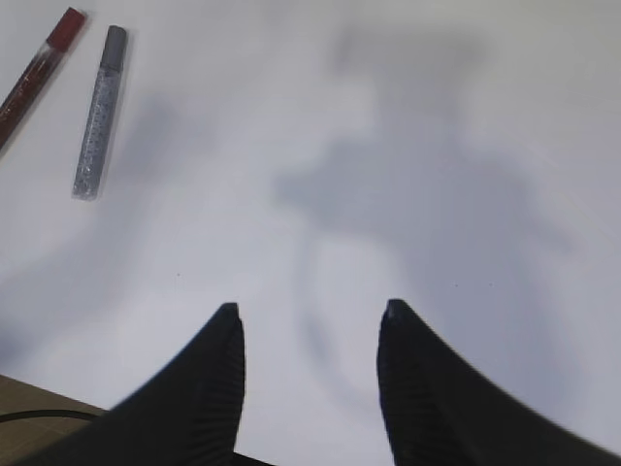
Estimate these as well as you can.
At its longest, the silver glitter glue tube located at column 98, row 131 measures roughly 13.4 centimetres.
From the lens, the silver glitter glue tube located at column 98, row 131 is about 35.7 centimetres away.
